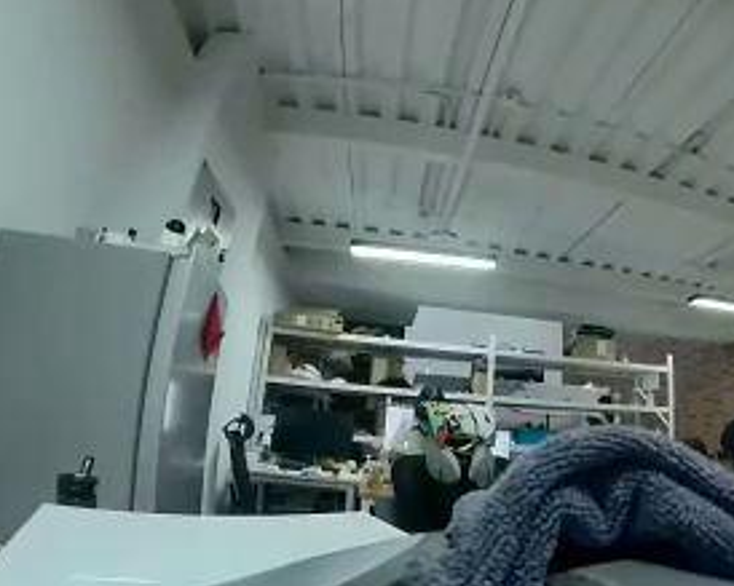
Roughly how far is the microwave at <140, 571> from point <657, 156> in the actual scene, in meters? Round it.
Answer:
Roughly 3.00 m in a straight line.
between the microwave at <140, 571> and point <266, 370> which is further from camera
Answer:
Point <266, 370> lies farther out.
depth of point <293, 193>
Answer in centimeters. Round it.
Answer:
354 cm, roughly.
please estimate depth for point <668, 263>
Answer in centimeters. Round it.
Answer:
Depth: 336 cm.
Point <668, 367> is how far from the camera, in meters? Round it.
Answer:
3.29 m from the camera.
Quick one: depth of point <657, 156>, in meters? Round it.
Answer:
Roughly 2.16 m.
